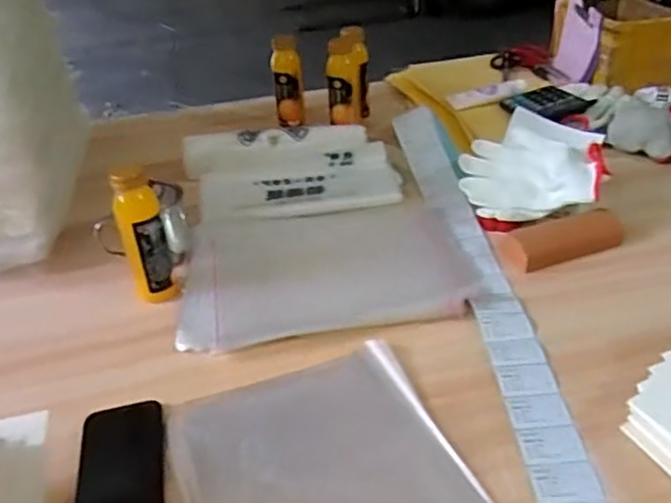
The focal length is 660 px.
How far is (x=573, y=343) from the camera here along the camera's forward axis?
72.8cm

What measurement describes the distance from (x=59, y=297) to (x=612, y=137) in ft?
2.81

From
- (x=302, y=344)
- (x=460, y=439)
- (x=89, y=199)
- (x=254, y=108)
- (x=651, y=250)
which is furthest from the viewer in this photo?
(x=254, y=108)

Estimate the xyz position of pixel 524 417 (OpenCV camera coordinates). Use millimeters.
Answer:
(185, 163, 643)

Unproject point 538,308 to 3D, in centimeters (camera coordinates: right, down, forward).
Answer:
(24.1, 6.7, 77.7)

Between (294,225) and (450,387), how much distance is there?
0.32 meters

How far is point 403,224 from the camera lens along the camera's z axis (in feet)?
2.94

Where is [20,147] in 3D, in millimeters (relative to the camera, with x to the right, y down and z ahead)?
(-396, -132, 841)

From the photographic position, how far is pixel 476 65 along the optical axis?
1311 millimetres

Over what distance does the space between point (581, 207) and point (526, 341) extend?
27.3 cm

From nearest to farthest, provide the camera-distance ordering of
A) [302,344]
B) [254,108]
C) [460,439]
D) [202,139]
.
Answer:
[460,439]
[302,344]
[202,139]
[254,108]

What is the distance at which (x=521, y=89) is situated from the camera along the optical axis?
45.66 inches

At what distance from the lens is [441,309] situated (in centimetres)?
76.5

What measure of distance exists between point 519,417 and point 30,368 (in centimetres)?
52.6

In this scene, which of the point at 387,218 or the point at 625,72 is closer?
the point at 387,218

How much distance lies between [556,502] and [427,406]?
0.15 metres

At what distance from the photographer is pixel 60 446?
0.64m

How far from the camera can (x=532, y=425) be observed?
636 millimetres

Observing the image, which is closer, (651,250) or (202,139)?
(651,250)

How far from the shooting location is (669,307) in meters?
0.78

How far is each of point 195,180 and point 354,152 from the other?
0.813 feet

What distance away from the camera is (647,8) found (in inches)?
49.29

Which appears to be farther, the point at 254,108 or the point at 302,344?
the point at 254,108
